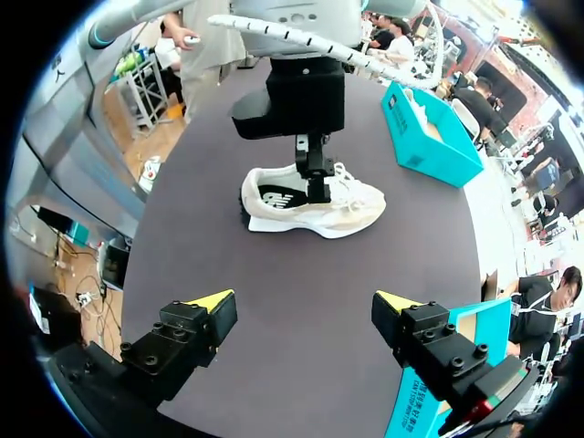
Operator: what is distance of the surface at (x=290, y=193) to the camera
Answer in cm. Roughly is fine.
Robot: 36 centimeters.
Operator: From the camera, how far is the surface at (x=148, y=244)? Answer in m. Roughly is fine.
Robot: 0.32 meters.
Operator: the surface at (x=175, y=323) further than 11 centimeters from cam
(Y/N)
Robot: N.
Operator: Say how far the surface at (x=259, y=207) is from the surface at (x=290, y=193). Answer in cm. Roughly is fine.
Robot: 8 centimeters.
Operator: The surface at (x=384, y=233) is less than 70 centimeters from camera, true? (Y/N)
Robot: Y.
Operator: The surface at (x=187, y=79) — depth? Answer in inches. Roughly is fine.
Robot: 23 inches.
